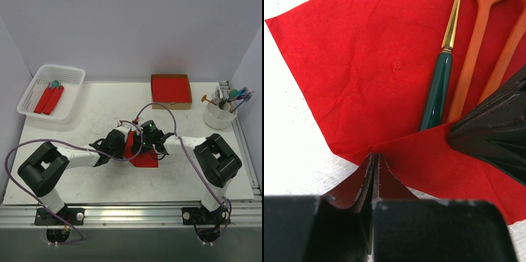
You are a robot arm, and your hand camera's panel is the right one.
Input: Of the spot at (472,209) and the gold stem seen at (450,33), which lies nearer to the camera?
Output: Looks like the spot at (472,209).
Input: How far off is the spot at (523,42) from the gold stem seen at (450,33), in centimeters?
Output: About 5.3 centimeters apart.
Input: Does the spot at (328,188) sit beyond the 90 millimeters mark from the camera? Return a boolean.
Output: true
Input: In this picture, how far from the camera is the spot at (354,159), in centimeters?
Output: That's 15.0 centimeters.
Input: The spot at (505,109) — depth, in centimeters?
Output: Its depth is about 8.6 centimeters.
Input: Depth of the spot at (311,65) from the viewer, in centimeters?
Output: It's about 14.4 centimeters away.
